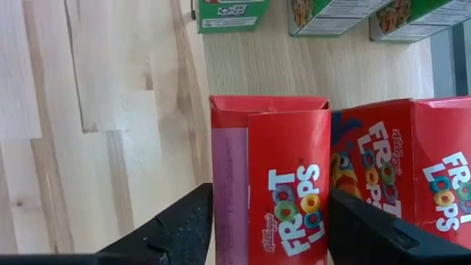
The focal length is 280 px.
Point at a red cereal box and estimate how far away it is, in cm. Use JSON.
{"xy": [271, 129], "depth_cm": 8.6}
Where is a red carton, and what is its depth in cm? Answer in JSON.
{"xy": [418, 149], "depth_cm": 10.6}
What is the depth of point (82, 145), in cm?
32.8
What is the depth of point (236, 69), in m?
0.212
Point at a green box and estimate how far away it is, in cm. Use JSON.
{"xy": [226, 16], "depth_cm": 17.5}
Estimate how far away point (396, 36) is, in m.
0.216
